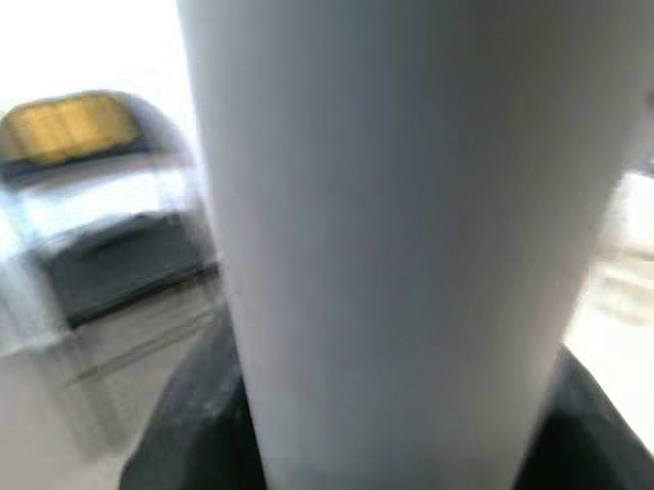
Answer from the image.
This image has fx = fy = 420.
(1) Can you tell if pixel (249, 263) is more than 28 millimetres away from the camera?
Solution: Yes
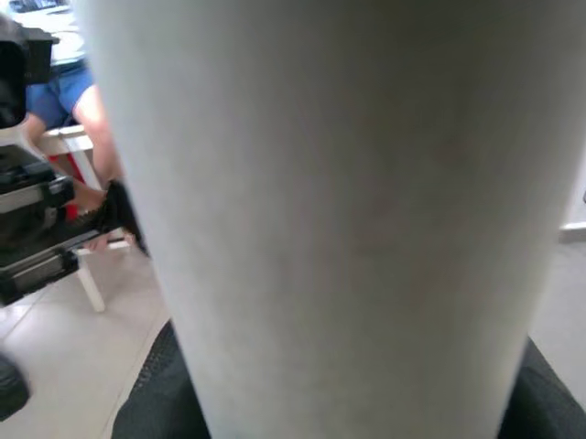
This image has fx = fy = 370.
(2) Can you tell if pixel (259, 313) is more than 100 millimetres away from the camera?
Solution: No
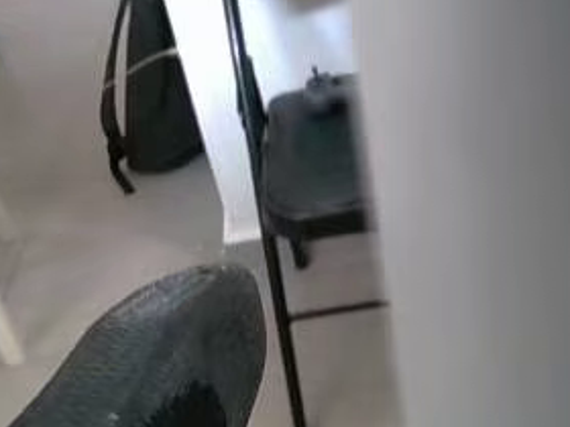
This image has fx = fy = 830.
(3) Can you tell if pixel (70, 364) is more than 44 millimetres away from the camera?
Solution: Yes
